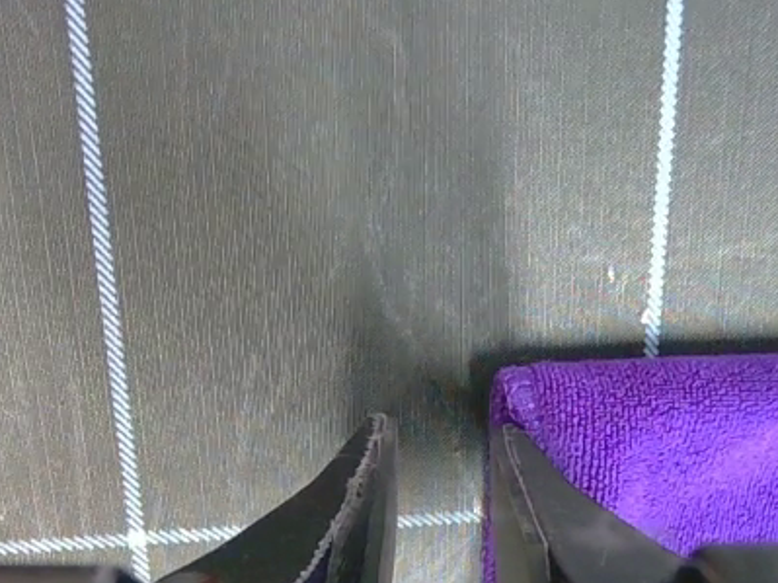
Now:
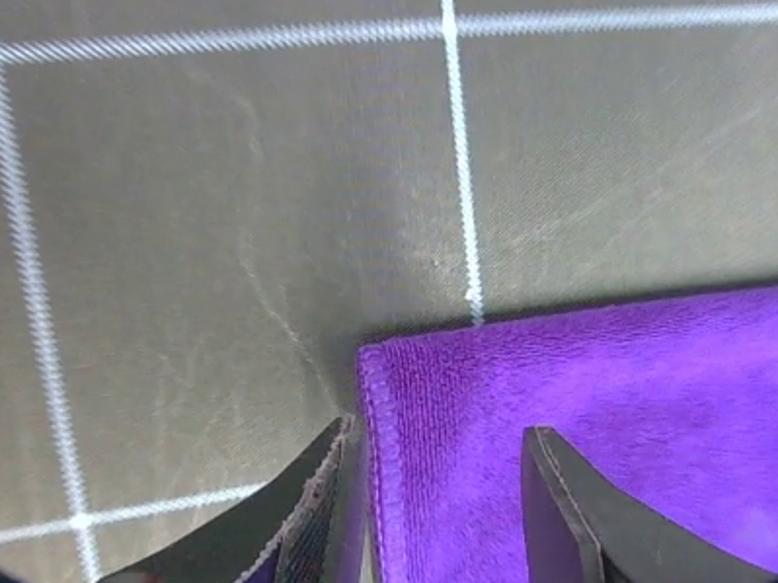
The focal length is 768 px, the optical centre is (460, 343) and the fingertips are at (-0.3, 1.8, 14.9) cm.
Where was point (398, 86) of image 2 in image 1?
[597, 32]
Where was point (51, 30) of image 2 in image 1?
out of view
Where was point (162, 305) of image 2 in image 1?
[259, 290]
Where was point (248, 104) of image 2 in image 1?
[396, 37]
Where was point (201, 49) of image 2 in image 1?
out of view
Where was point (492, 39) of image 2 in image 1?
out of view
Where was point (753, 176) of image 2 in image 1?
out of view
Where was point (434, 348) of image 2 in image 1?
[600, 385]
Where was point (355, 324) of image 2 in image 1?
[496, 339]
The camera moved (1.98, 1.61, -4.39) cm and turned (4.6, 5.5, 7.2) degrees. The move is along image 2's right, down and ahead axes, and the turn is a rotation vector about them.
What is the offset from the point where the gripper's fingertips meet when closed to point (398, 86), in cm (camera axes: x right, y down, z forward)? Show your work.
Match in image 1: (597, 32)
Lens distortion: small
Corrected for the turn = (597, 32) rotated by (-4.6, -5.5, -7.2) degrees = (485, 95)
Parallax in x = 485 − 398 = 87 px
Pixels from centre = 485 − 460 = 25 px
Depth = (focal length × move right − pixels from centre × move ahead) ÷ parallax = (768 × 1.98 − 25 × (-4.39)) ÷ 87 = (1520.64 − (-109.75)) ÷ 87 = 1630.39 ÷ 87 = 18.7 cm
Right of the camera = (x − centre x) × depth ÷ focal length = (398 − 460) × 18.7 ÷ 768 = -1.5 cm
Down from the camera = (y − centre y) × depth ÷ focal length = (86 − 343) × 18.7 ÷ 768 = -6.3 cm
From the fingertips = (right, down, depth) − fingertips = (-1.5, -6.3, 18.7) − (-0.3, 1.8, 14.9) = (-1.2, -8.1, 3.8) cm
Between the fingers? no
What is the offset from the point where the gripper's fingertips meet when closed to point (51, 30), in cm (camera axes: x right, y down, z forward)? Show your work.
Match in image 1: out of view, so can't triangulate
Depth by eye ≈ 16.6 cm
Right of the camera ≈ -9.0 cm
Down from the camera ≈ -6.9 cm
From the fingertips = (right, down, depth) − fingertips = (-9.0, -6.9, 16.6) − (-0.3, 1.8, 14.9) = (-8.7, -8.7, 1.7) cm
Between the fingers? no
